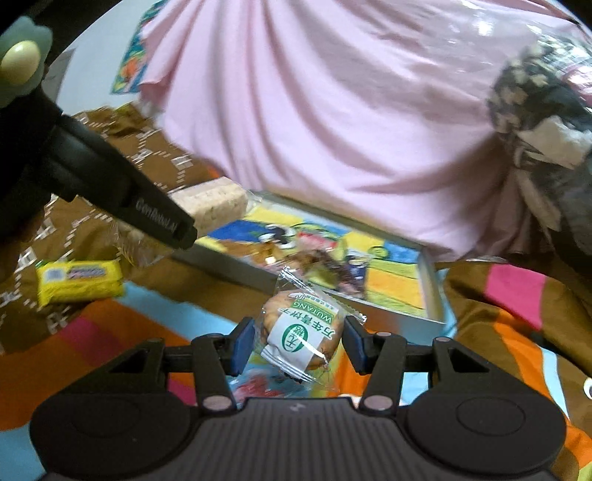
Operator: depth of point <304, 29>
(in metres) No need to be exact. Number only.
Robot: 0.44
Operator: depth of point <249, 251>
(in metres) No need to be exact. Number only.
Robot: 0.34
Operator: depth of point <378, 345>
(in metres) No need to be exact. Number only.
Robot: 0.10
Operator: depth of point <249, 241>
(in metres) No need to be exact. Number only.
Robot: 0.41
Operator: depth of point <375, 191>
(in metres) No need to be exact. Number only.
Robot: 0.48
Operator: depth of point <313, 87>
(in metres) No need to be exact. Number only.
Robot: 0.47
